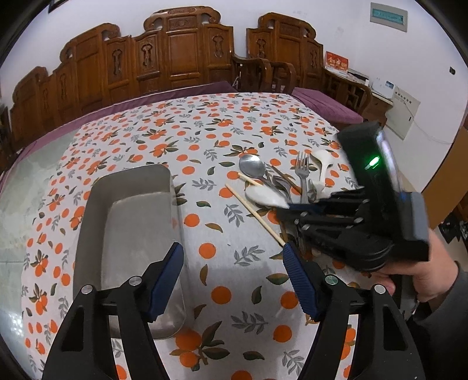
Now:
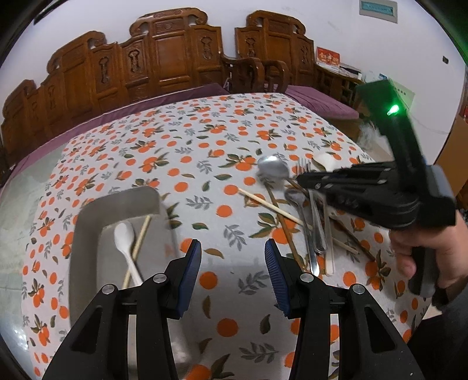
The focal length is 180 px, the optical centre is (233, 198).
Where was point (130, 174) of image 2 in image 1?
[142, 158]
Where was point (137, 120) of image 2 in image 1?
[149, 111]
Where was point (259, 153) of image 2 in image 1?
[262, 145]
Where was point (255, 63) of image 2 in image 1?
[263, 64]
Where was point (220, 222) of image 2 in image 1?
[221, 201]
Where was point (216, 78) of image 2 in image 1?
[226, 76]
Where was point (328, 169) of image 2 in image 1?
[324, 164]
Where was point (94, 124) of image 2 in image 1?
[105, 113]
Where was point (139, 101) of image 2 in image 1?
[150, 94]
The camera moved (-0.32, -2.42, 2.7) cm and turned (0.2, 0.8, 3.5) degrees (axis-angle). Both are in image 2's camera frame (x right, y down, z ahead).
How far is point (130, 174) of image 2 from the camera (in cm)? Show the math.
Same point in image 1: (142, 158)
Lens distortion: too large to triangulate
Depth by eye ≈ 29.3 cm
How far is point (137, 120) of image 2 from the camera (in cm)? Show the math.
Same point in image 1: (149, 111)
Lens distortion: too large to triangulate
Depth by eye ≈ 45.5 cm
